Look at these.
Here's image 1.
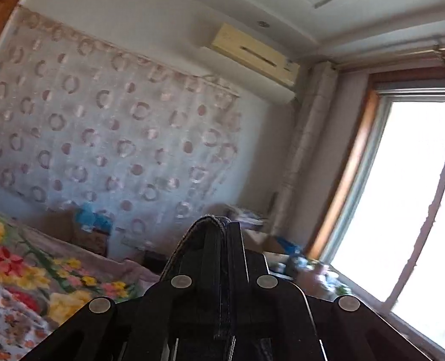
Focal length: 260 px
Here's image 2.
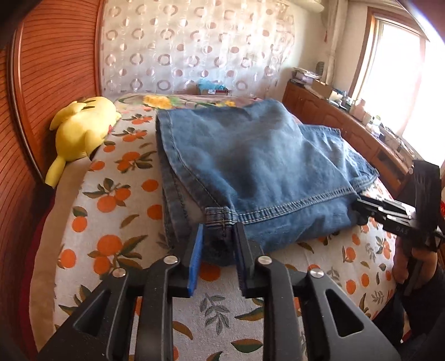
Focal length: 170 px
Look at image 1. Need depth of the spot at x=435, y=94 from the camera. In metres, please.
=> 1.22 m
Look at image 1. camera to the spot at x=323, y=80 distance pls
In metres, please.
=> 1.93 m
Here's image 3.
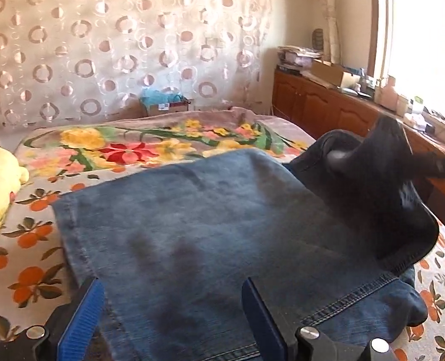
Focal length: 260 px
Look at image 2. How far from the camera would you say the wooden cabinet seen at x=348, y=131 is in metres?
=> 1.16 m
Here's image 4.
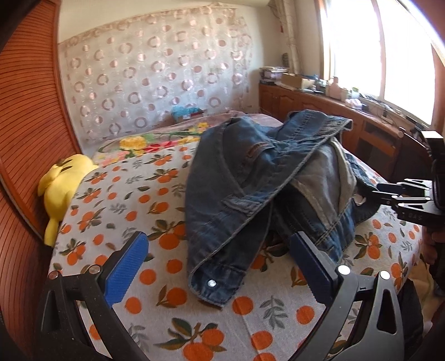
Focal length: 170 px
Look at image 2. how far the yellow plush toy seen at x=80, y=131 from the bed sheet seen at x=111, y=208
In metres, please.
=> 0.45 m
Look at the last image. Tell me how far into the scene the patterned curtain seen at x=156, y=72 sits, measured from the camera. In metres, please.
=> 1.44 m
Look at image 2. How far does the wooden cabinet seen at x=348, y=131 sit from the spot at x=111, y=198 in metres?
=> 1.70 m
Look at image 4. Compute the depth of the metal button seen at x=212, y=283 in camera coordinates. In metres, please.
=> 0.14 m
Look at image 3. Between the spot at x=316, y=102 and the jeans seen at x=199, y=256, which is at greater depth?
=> the spot at x=316, y=102
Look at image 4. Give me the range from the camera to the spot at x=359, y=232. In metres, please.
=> 0.17 m
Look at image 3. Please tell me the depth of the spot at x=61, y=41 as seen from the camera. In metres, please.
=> 1.36 m
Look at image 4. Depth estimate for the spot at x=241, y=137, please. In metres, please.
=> 0.23 m
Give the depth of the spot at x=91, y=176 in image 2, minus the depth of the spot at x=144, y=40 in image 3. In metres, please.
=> -1.44 m
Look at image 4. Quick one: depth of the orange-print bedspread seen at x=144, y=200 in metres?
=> 0.25 m
